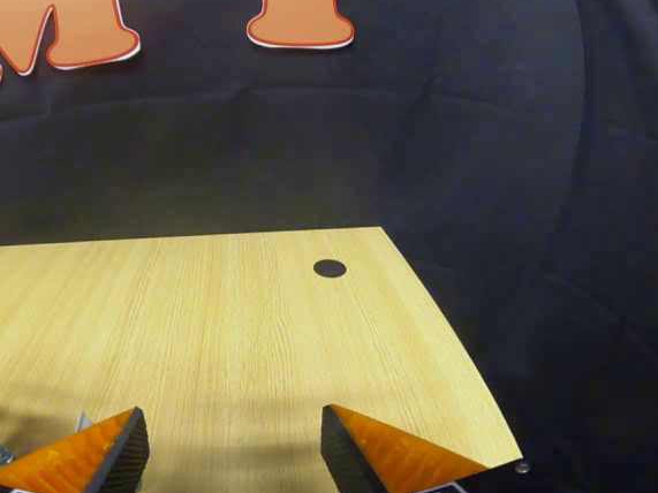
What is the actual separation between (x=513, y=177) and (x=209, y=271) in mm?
617

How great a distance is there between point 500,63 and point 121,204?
2.438ft

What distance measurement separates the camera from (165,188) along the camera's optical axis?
0.570m

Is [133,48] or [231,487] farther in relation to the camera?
[133,48]

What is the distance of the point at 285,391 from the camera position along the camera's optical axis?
1.238 feet

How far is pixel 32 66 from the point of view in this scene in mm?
362

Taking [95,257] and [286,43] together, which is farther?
[95,257]

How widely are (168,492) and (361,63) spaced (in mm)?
655

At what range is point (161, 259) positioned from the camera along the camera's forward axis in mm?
575

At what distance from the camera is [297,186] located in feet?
2.050

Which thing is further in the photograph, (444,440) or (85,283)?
(85,283)

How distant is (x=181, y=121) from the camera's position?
1.647 ft

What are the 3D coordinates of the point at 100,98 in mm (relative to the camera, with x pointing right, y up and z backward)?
(-325, 262, -439)

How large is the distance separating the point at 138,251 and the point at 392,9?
63.1 cm

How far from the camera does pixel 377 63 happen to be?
51.1cm

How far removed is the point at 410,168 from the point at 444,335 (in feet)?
1.090

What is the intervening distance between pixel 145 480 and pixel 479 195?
741 mm

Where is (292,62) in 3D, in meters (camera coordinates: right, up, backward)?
(-0.036, 0.305, -0.484)

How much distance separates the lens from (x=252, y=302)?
1.655 feet

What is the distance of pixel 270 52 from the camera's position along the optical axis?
18.34 inches

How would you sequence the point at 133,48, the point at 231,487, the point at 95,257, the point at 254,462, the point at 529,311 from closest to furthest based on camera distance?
the point at 231,487
the point at 254,462
the point at 133,48
the point at 95,257
the point at 529,311

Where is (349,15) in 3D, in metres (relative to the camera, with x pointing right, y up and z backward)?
(0.060, 0.380, -0.450)

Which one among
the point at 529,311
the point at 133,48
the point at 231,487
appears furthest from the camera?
the point at 529,311
